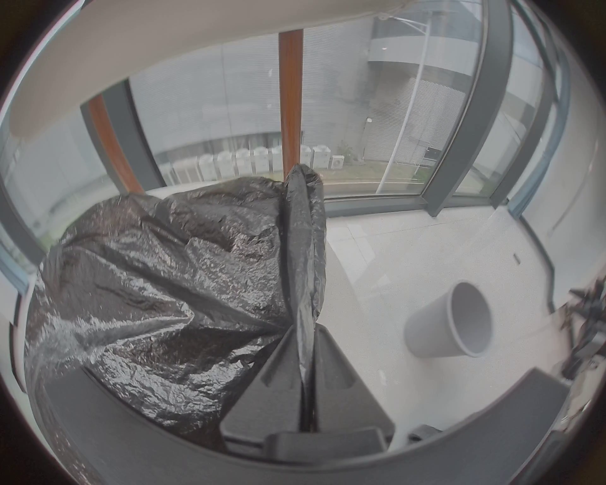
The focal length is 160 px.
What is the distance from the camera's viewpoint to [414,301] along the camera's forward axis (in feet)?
1.84

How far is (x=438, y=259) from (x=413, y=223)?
9.83 inches

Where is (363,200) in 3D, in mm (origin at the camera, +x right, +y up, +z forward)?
(320, 232, 835)

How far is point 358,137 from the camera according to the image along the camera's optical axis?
591 mm

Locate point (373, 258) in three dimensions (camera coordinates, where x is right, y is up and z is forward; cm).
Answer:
(29.8, -6.3, 66.8)

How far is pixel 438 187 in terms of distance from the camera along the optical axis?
30.73 inches

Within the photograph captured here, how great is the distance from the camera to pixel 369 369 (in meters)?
0.41

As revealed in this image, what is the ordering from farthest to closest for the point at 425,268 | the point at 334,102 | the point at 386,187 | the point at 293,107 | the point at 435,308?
the point at 386,187, the point at 425,268, the point at 334,102, the point at 435,308, the point at 293,107

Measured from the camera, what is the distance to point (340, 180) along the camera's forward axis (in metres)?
0.75

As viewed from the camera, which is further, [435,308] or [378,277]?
[378,277]

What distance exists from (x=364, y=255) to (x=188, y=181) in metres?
0.77

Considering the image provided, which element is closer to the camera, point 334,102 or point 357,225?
point 334,102

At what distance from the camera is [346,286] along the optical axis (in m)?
0.58

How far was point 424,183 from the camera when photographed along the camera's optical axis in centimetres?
86.8

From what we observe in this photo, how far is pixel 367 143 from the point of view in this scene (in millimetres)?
625

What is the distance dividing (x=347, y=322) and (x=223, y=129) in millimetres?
755

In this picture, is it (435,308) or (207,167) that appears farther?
(207,167)

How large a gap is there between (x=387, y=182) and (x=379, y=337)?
771mm

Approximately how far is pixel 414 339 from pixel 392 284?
231mm

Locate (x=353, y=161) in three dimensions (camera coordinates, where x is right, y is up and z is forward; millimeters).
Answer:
(229, 376, 687)

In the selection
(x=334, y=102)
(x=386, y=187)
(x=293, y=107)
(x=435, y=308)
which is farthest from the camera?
(x=386, y=187)

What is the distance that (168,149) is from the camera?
410mm

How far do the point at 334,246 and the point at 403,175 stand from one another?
602 millimetres
